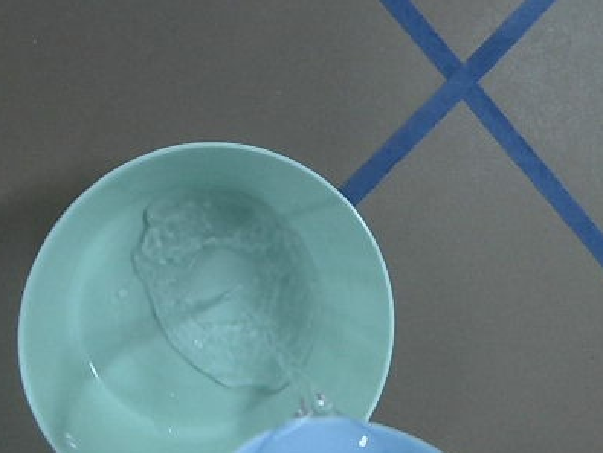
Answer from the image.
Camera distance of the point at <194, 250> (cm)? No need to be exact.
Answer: 27
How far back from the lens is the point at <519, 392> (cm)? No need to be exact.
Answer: 31
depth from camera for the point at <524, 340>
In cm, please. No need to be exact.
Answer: 31
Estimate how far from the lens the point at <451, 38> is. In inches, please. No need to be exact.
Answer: 12
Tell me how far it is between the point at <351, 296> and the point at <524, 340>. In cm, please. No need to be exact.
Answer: 9
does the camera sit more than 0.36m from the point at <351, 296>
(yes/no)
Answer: No
